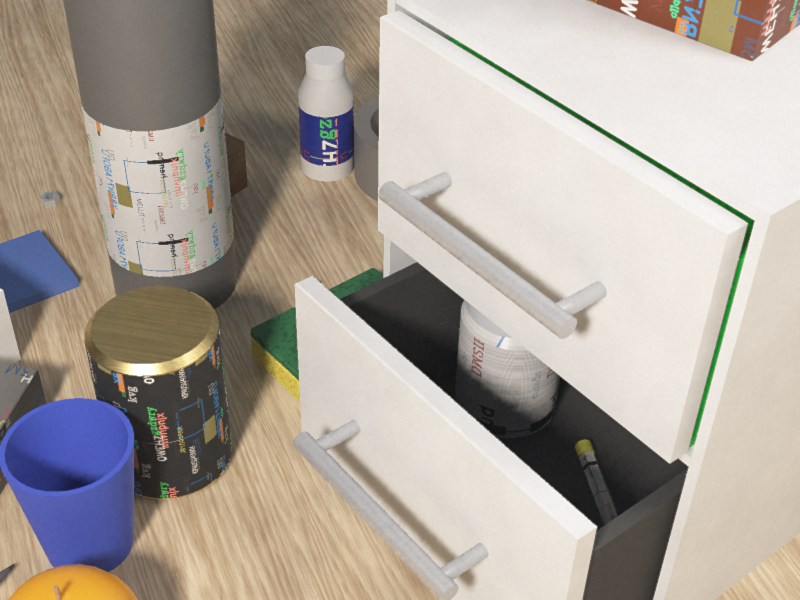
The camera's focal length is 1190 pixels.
<question>Nearer to camera: the can at pixel (164,385), or the nut at pixel (50,199)?</question>
<answer>the can</answer>
<question>Find the distance between point (670,429) and the camera. Measure in cm.</question>
<answer>52.7 centimetres</answer>
<question>Would the cup at pixel (72,461) be farther from the viewpoint than the bottle at pixel (326,116)? Return a boolean.</question>
<answer>false</answer>
<question>I'm checking: point (104,373) further than 30 centimetres from the camera? Return a boolean.</question>
<answer>true</answer>
<question>Which lies at a shorter distance from the camera: point (580,166) or point (361,212)?</question>
<answer>point (580,166)</answer>
<question>Between point (354,390) and the bottle at pixel (326,116), what's the distance (cm)?</question>
<answer>34.1 centimetres</answer>
<question>What's the range from the camera to point (354,390) (cm)?</question>
<answer>63.7 centimetres</answer>
